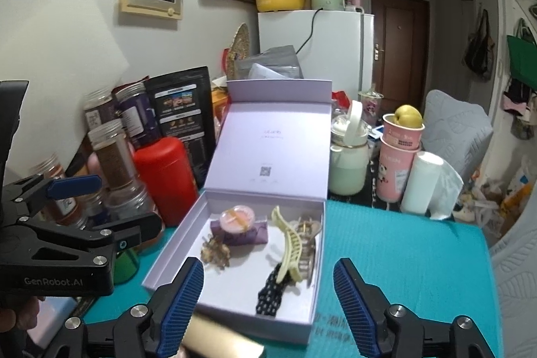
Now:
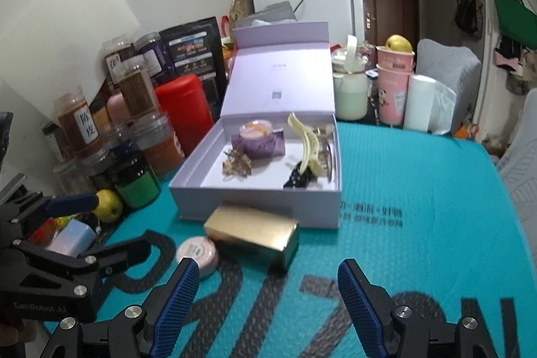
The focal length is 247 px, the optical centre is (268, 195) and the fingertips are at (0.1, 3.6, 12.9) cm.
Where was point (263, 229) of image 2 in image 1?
[232, 349]
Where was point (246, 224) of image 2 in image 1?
[216, 340]
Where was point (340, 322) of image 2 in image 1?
out of view
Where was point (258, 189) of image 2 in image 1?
[231, 312]
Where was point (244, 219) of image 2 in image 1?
[215, 334]
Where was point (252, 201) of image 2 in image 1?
[224, 320]
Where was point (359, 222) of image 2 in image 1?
[330, 339]
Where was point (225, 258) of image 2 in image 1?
out of view
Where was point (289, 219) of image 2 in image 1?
[257, 343]
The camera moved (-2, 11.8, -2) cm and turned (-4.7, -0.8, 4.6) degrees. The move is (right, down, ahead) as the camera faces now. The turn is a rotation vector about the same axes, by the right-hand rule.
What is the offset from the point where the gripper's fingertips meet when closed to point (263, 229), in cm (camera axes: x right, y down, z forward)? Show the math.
Same point in image 1: (232, 349)
Lens distortion: too large to triangulate
Depth by eye ≈ 26.1 cm
Right of the camera = (x − centre x) × depth ÷ focal length = (263 − 268) × 26.1 ÷ 247 = -0.5 cm
Down from the camera = (y − centre y) × depth ÷ focal length = (229 − 195) × 26.1 ÷ 247 = 3.6 cm
From the fingertips = (right, down, depth) − fingertips = (-0.5, 3.6, 26.1) − (0.1, 3.6, 12.9) = (-0.6, 0.0, 13.2) cm
Would closing now pinch that exact spot? no
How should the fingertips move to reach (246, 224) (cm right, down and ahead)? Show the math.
Same point in image 1: (216, 340)
Lens distortion: too large to triangulate
Depth by eye ≈ 26.9 cm
Right of the camera = (x − centre x) × depth ÷ focal length = (246 − 268) × 26.9 ÷ 247 = -2.4 cm
Down from the camera = (y − centre y) × depth ÷ focal length = (224 − 195) × 26.9 ÷ 247 = 3.2 cm
From the fingertips = (right, down, depth) − fingertips = (-2.4, 3.2, 26.9) − (0.1, 3.6, 12.9) = (-2.5, -0.4, 14.0) cm
Would closing now pinch that exact spot? no
